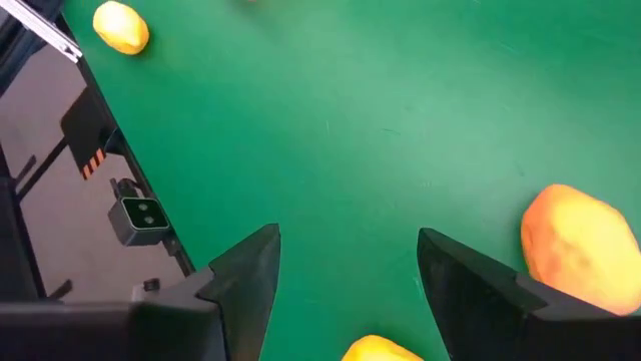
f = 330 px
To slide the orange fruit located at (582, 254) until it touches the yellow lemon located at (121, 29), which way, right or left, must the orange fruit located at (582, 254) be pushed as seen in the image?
left
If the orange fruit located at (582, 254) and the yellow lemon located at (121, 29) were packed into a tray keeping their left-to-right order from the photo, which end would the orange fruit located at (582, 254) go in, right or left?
right
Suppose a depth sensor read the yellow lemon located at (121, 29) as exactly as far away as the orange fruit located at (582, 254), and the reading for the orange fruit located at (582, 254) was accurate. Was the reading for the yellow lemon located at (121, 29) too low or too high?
too low
